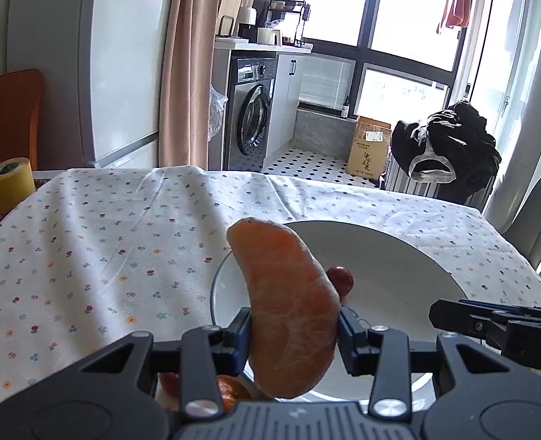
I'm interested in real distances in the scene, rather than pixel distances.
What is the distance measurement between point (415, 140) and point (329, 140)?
1652 millimetres

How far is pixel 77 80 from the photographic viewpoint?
2.356ft

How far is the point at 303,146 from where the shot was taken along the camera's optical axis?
2.794 m

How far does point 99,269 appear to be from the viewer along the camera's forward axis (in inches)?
10.21

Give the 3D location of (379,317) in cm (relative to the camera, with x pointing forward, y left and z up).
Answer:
(24.7, -9.0, -8.0)

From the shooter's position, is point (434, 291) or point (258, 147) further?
point (258, 147)

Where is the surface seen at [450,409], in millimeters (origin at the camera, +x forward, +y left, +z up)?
(50, -37, -39)

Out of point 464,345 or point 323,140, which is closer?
point 464,345

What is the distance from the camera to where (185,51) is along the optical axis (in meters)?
0.998

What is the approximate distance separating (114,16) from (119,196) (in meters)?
0.678

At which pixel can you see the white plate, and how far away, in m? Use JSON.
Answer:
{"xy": [395, 261], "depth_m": 0.282}

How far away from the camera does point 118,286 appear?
250 mm

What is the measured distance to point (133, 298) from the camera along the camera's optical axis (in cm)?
24.4

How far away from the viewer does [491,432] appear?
40 mm

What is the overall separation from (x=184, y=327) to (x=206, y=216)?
0.152m

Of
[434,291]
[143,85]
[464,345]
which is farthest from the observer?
[143,85]

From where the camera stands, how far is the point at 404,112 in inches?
97.98

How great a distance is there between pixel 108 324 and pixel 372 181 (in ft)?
7.655
